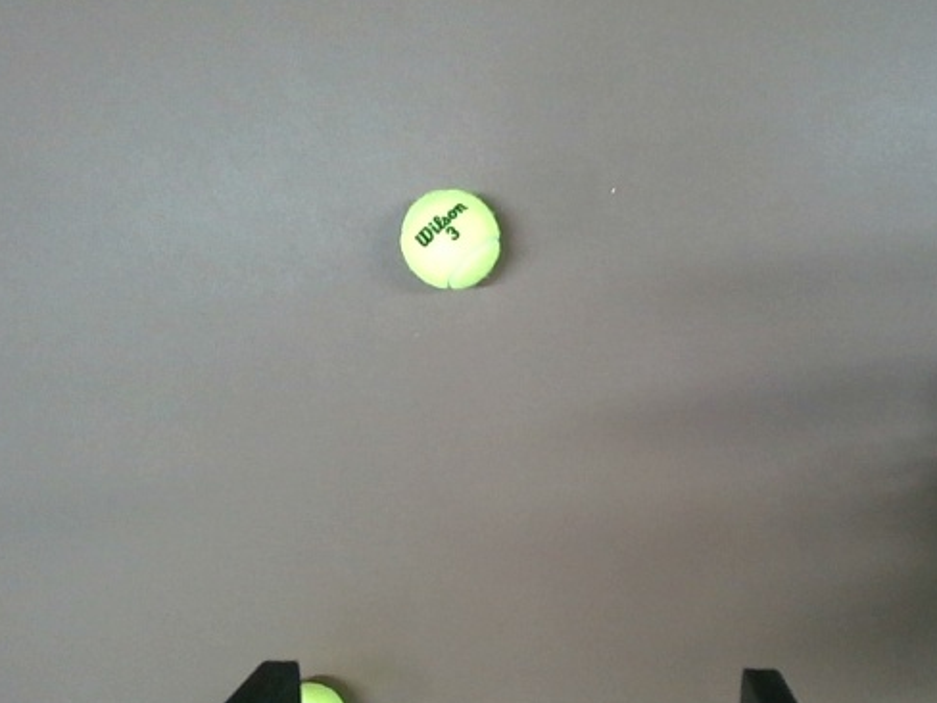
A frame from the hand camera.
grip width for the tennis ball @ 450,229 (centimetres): 6
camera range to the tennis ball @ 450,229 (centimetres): 50
